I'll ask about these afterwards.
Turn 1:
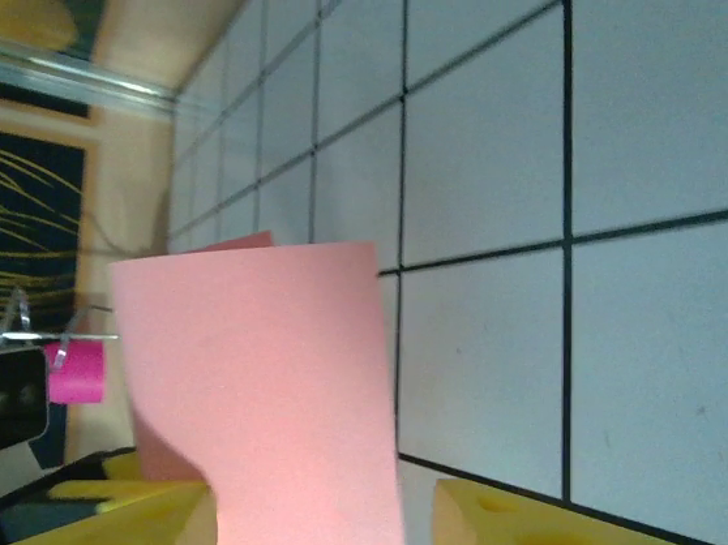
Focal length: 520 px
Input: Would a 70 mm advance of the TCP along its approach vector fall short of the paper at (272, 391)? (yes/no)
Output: yes
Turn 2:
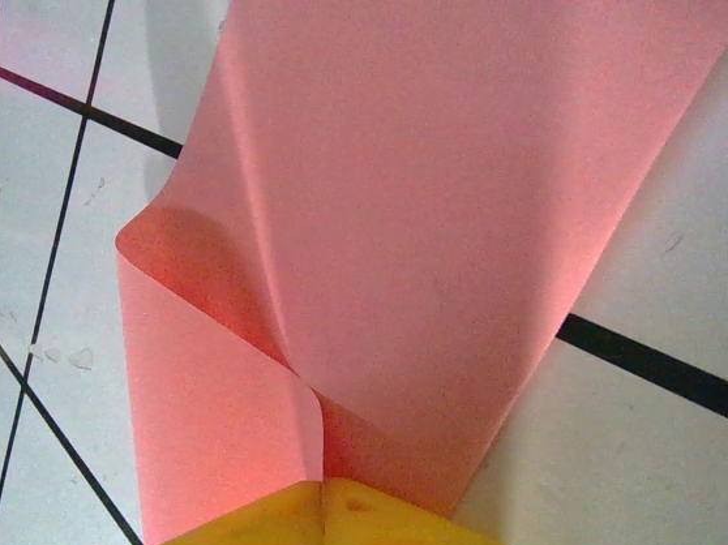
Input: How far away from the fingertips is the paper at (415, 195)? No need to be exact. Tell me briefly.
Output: Close to 58 mm.
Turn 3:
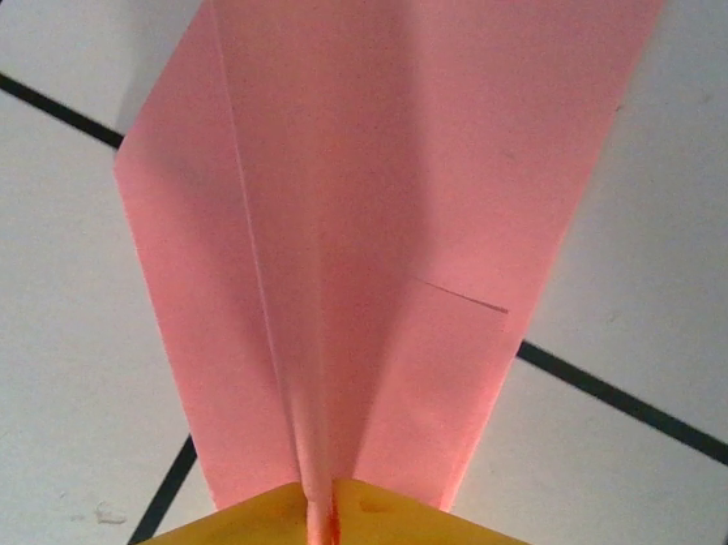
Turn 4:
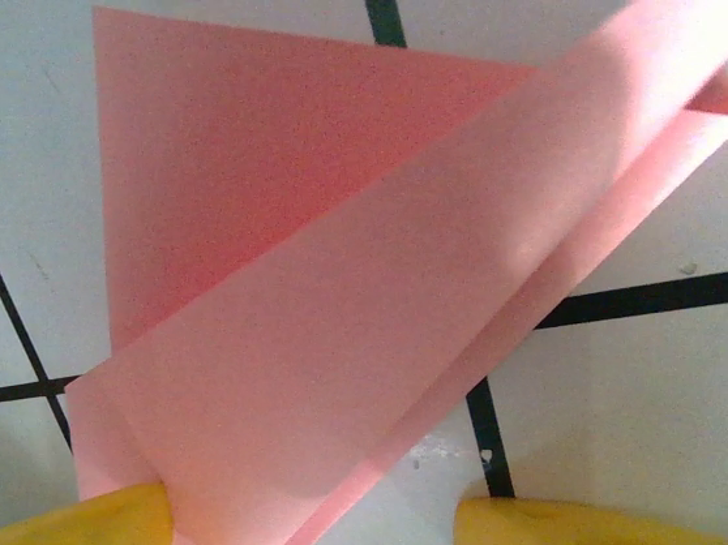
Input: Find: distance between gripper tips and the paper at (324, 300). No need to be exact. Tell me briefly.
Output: approx 40 mm
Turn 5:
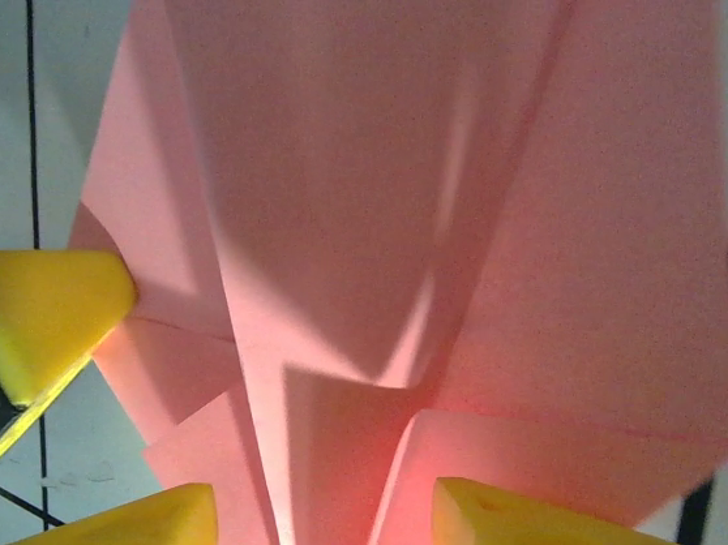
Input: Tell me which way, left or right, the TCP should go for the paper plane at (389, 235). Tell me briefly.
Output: It's right for the paper plane at (389, 235).
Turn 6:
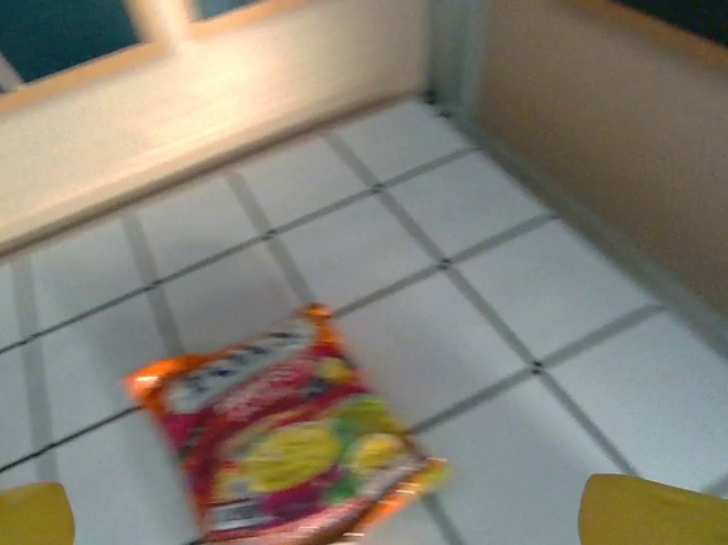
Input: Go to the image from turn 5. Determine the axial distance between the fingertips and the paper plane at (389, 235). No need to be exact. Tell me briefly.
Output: Around 36 mm forward.
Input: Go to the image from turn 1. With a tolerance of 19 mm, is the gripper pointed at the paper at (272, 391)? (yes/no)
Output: no
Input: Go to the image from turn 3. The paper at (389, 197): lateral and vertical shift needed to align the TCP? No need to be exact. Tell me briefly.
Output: 14 mm to the right and 47 mm up should do it.
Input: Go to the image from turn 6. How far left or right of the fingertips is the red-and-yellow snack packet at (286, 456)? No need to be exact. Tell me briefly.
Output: 15 mm to the left, more or less.
